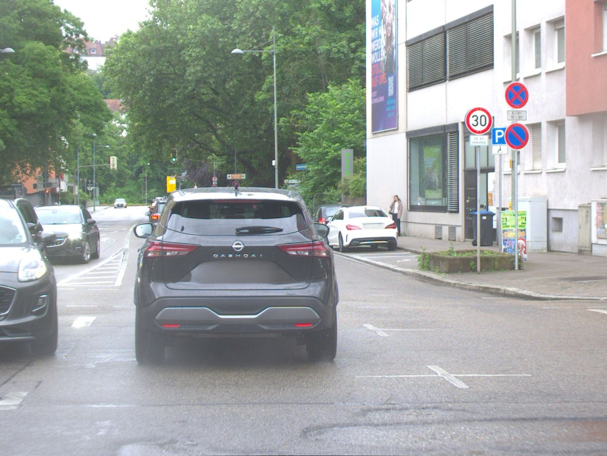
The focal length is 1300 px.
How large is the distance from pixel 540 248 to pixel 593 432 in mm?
27998

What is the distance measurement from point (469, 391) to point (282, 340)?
5.84ft

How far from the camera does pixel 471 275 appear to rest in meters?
27.0

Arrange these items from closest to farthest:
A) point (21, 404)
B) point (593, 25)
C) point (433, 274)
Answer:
point (21, 404) → point (433, 274) → point (593, 25)

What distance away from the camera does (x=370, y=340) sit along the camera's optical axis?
1379 centimetres

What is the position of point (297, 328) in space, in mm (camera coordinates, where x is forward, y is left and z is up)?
(10783, 53, -830)

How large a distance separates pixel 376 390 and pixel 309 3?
68871 mm

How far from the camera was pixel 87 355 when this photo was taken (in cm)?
1240

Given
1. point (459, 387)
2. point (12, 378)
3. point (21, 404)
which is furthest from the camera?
point (12, 378)

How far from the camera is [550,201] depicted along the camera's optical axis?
36070mm

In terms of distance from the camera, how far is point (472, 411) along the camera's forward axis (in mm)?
9145

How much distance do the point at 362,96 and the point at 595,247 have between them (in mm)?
37581

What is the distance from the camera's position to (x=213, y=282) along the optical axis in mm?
10744

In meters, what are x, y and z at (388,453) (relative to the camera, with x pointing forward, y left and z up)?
(7.72, -0.50, -1.32)

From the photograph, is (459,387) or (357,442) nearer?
(357,442)

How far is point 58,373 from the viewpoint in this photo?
1105cm

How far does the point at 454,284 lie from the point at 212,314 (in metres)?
16.0

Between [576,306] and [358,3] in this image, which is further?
[358,3]

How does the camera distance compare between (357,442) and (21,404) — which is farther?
(21,404)

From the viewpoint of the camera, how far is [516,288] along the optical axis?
24.2 meters

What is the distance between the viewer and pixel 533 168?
38.0 metres

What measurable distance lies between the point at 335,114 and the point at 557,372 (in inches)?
2253

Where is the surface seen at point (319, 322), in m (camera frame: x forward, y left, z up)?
(10.75, -0.13, -0.77)
